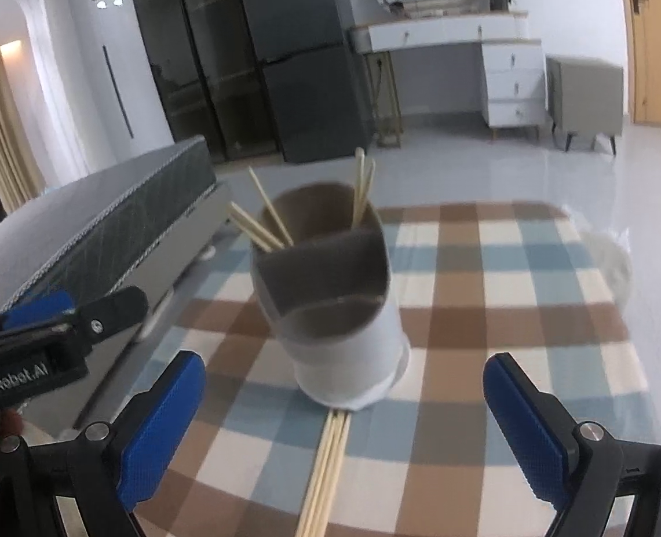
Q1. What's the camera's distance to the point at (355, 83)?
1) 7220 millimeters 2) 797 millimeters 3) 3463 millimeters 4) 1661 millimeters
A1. 4

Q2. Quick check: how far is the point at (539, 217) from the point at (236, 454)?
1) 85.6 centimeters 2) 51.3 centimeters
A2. 2

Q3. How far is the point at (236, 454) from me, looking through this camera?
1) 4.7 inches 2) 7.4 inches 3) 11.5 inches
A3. 3

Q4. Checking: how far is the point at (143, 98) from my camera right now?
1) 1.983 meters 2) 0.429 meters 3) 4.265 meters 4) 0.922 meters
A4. 1

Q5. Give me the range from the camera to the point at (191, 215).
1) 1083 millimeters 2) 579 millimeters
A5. 1

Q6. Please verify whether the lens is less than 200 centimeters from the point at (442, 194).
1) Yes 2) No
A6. 1

